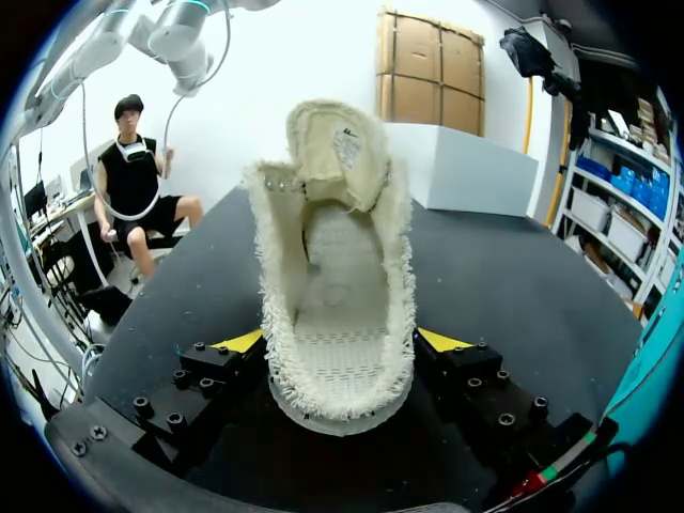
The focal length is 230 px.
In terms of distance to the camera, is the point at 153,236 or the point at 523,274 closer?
the point at 523,274

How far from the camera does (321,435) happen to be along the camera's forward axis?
3.31 inches

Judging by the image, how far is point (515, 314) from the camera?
0.502ft

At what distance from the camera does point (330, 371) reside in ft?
0.34

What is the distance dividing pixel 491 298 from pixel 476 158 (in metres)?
0.27

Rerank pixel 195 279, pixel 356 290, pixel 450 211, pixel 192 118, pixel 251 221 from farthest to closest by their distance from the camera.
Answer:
pixel 192 118 > pixel 450 211 > pixel 251 221 > pixel 195 279 > pixel 356 290

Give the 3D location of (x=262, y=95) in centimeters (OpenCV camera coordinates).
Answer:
(-52.2, -101.4, 112.1)

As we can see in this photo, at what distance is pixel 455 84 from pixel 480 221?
1411 mm

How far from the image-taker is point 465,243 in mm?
263

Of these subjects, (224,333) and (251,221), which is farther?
(251,221)

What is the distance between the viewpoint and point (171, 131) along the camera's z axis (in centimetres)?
110.6

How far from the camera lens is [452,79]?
104.7cm

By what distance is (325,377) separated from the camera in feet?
0.33

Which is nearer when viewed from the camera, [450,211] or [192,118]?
[450,211]

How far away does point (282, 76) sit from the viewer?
106.7 centimetres

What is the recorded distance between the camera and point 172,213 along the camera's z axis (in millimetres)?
1070

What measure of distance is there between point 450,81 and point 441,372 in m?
1.69

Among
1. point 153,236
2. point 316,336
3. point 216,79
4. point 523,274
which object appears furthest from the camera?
point 153,236

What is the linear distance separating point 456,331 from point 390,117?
4.511 ft

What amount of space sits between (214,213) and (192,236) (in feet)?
0.27

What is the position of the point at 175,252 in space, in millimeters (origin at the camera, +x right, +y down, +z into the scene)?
(-197, -2, 212)

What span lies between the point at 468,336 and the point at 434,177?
272 mm

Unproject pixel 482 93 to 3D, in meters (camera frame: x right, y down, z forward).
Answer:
(1.001, -1.160, 1.093)
